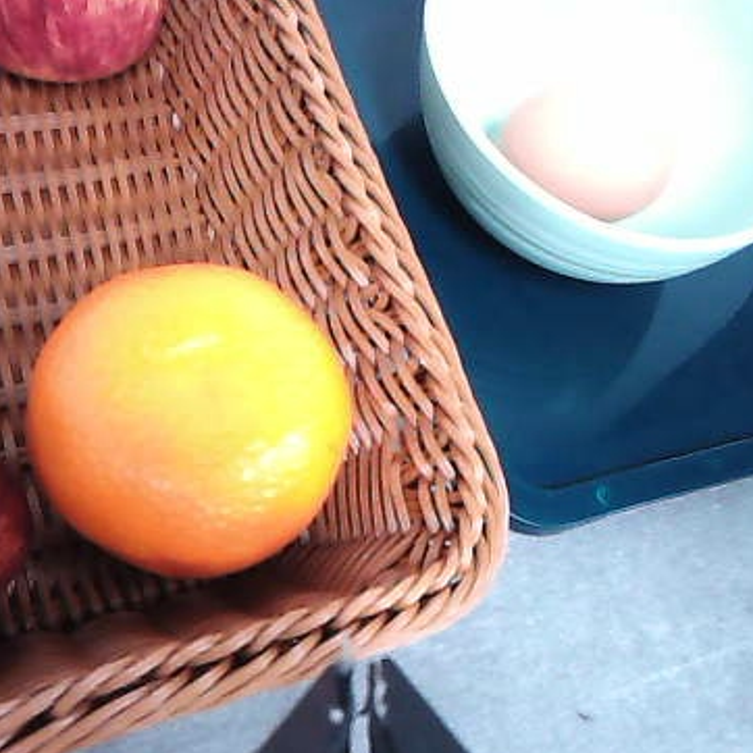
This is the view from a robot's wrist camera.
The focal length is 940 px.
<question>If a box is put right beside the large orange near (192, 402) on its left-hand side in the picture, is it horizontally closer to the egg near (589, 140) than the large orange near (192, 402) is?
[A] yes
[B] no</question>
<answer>B</answer>
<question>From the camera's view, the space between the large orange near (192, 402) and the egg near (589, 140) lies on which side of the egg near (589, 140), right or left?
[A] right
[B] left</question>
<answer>B</answer>
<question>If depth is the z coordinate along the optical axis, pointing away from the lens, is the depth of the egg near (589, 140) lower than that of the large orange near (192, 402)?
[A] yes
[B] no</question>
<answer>B</answer>
